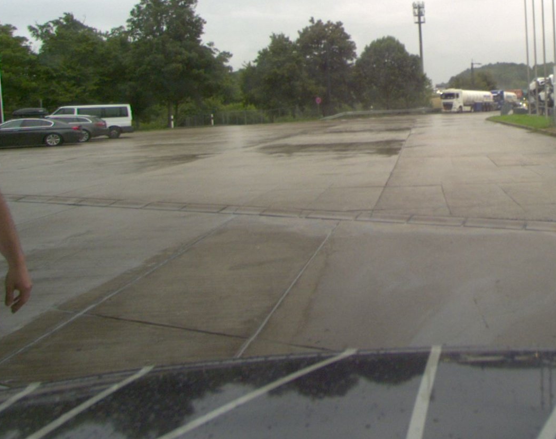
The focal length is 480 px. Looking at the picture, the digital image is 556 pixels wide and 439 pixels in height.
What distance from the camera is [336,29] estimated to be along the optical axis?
58078 mm

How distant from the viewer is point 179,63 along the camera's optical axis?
44.2 metres

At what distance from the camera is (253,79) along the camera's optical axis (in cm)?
5917

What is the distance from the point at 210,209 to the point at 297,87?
49041mm

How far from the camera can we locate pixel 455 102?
62.5 m

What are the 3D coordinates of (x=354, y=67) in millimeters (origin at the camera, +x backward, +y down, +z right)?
(-58260, -18260, 8802)

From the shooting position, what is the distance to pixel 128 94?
149 feet

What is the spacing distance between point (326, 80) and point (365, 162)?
46748 mm

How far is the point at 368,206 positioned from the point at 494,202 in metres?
2.04

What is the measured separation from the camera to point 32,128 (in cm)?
2662

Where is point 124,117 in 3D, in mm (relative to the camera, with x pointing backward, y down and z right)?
(-32037, -6139, -8617)

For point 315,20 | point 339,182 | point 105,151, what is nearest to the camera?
point 339,182

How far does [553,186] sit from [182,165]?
10.8 meters

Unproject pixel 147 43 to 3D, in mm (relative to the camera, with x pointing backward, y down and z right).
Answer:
(-45279, -15248, -11023)

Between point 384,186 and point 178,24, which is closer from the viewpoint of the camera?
point 384,186

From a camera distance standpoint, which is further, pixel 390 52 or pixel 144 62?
pixel 390 52

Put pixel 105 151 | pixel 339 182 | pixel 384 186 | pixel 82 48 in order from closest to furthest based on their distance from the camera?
pixel 384 186
pixel 339 182
pixel 105 151
pixel 82 48

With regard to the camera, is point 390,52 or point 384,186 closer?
point 384,186

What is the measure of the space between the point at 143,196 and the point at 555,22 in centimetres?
2468

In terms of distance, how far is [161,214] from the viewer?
874 centimetres

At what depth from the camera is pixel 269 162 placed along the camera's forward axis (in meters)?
15.1

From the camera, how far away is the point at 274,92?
56.3 metres

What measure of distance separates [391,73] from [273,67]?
14.6m
